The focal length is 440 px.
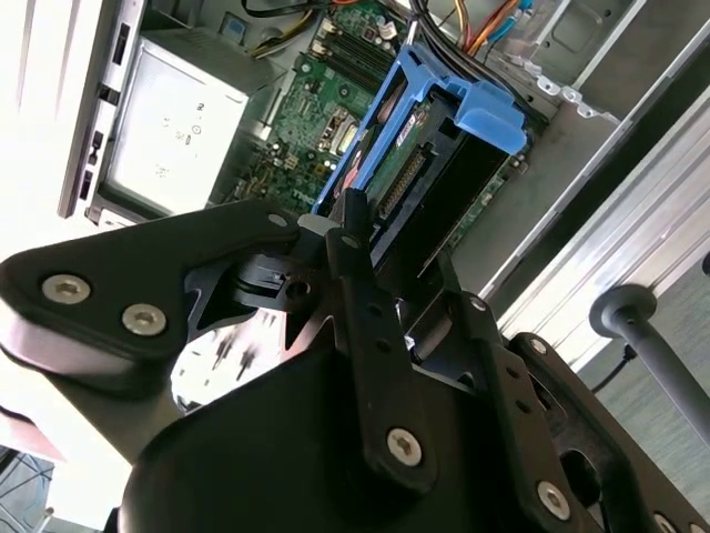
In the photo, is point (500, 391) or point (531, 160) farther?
point (531, 160)

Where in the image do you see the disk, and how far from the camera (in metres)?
[446,167], 0.123 metres

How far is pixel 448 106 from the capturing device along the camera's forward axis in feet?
0.405

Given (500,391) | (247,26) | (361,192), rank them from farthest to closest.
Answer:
(247,26)
(361,192)
(500,391)

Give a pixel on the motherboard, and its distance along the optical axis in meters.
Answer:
(321, 99), 0.440 meters

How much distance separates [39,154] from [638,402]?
7.065 ft

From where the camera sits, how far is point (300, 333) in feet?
0.351

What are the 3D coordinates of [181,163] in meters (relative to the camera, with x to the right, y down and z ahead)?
(-0.132, -0.077, 0.334)

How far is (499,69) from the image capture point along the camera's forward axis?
382mm

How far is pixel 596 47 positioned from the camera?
41.5 centimetres

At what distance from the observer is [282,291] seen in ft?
0.379

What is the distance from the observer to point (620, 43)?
38.9 cm

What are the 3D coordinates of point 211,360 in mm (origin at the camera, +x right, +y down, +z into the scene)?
(-204, 138, 629)

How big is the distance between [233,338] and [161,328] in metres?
0.566

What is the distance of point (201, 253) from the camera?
88 mm

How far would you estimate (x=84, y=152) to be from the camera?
32.3 centimetres

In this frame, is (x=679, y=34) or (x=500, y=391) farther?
(x=679, y=34)

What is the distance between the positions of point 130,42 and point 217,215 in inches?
10.01

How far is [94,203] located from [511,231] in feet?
1.141
